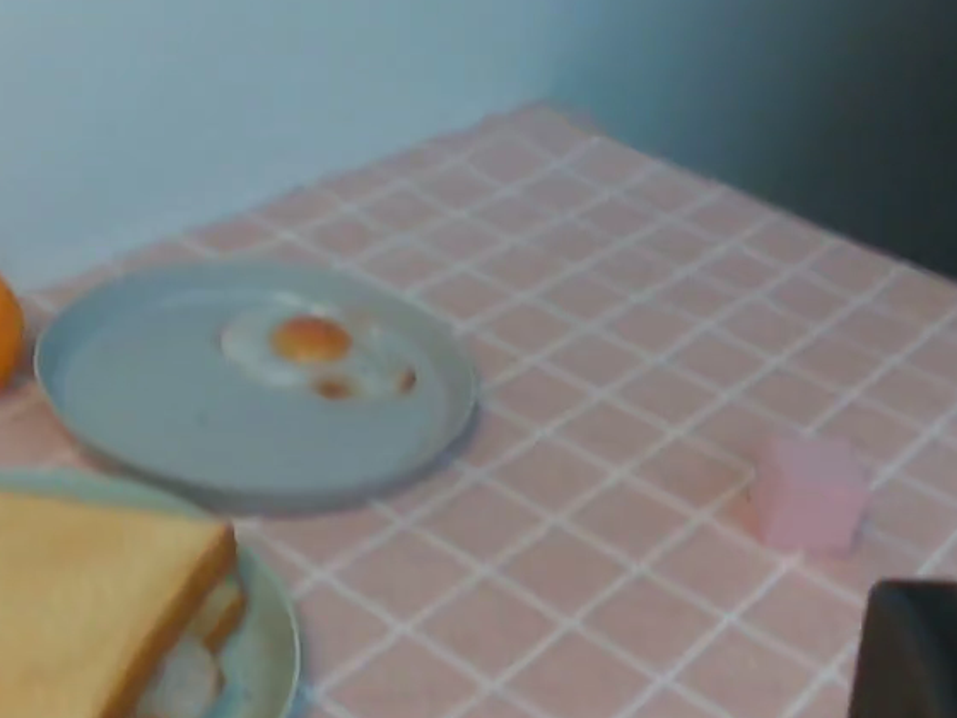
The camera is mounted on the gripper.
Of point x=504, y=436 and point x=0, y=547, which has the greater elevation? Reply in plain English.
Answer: Of point x=504, y=436 and point x=0, y=547, point x=0, y=547 is higher.
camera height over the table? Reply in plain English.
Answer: The camera is 37.0 cm above the table.
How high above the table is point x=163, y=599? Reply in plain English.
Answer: Relative to the table, the height of point x=163, y=599 is 4.9 cm.
